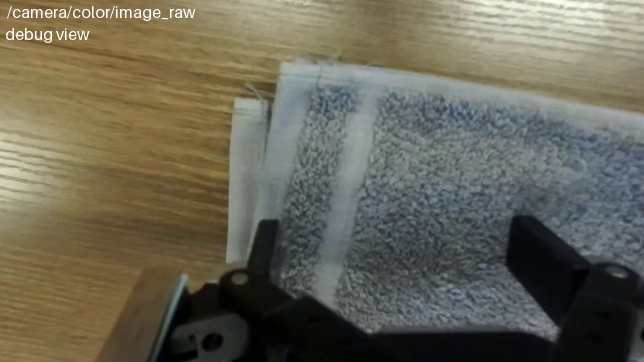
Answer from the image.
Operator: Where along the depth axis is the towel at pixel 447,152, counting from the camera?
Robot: About 17.0 centimeters from the camera.
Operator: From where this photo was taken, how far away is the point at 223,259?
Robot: Its depth is about 20.2 centimeters.
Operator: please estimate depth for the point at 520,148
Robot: 16.7 centimeters from the camera.
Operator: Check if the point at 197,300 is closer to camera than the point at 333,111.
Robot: yes
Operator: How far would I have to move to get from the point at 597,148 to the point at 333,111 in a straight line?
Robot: 10.3 centimeters or so.
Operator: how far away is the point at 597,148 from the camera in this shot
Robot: 16.4 centimeters from the camera.
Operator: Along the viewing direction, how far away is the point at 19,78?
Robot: Its depth is about 19.2 centimeters.
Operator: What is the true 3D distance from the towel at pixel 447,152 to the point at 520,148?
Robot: Roughly 2.8 centimeters.
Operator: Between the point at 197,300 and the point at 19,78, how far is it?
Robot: Roughly 15.0 centimeters.
